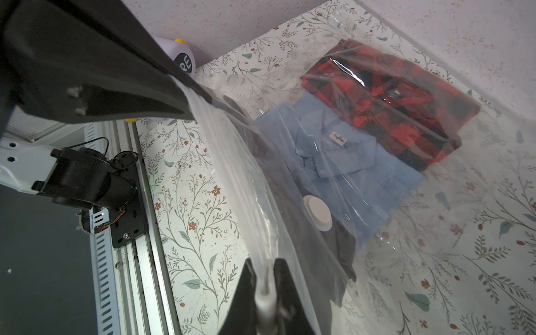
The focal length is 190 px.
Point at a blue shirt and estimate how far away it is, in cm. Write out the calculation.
Position in the image: (345, 169)
Edges: (282, 103), (392, 210)
Size in pixels = √((392 − 282)² + (210 − 103)²) = 153 px
Actual size ≈ 29.5 cm
Distance from the camera = focal length × actual size / size in pixels = 190 × 29.5 / 153 = 36.6 cm
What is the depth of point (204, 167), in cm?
42.0
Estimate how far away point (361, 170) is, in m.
0.356
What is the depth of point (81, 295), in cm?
35.5
